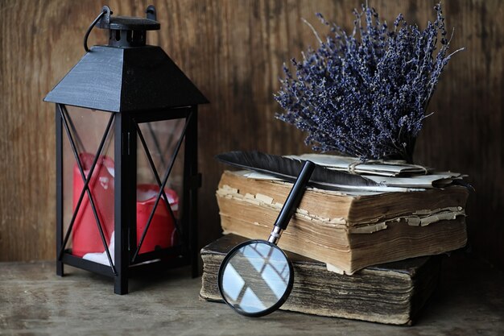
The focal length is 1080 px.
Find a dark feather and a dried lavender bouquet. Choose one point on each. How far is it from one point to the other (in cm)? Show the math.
Dark feather: at (292, 170), depth ≈ 125.2 cm
Dried lavender bouquet: at (366, 85), depth ≈ 127.8 cm
Offset across the image ≈ 13.3 cm
Depth offset = 127.8 − 125.2 = 2.6 cm
Straight-line distance = √(offset across the image² + depth offset²) = √(13.3² + 2.6²) = 13.6 cm
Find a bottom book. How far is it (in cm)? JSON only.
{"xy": [343, 291], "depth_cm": 120.3}
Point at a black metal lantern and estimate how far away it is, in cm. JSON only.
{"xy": [126, 155], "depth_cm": 124.8}
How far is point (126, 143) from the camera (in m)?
1.244
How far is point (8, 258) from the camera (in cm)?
143.3
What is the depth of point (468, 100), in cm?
145.4
